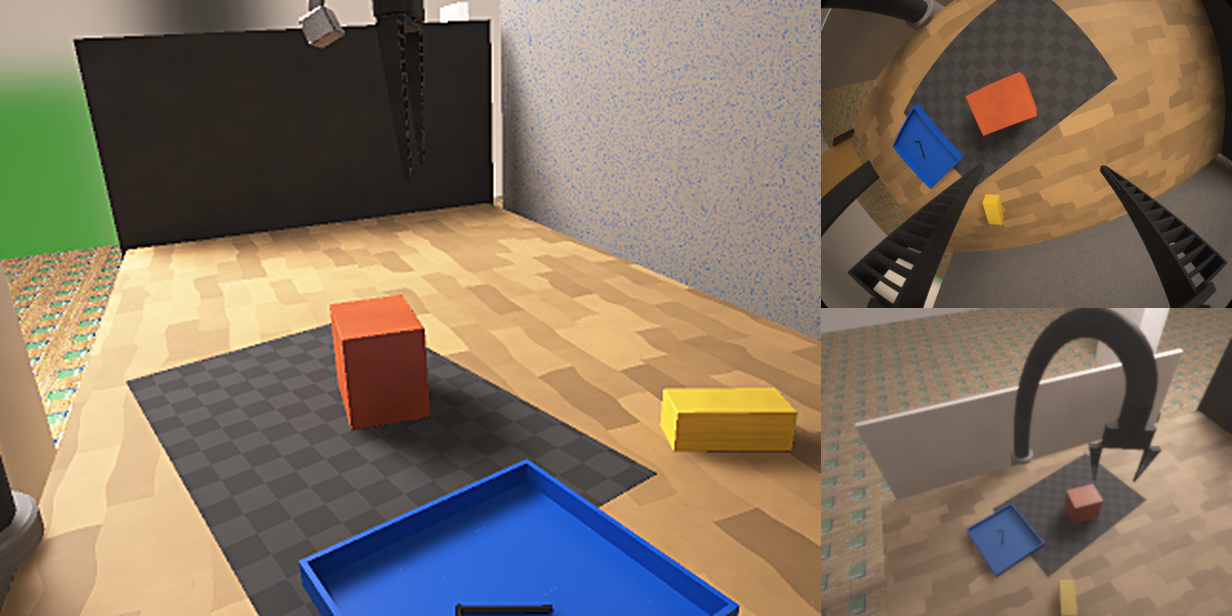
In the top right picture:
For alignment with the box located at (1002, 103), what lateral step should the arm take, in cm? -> Left by 5.5 centimeters
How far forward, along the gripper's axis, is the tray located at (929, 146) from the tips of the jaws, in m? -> 0.214 meters
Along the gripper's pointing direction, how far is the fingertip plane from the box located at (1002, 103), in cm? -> 11.9 centimeters
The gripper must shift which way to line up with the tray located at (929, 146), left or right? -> Left
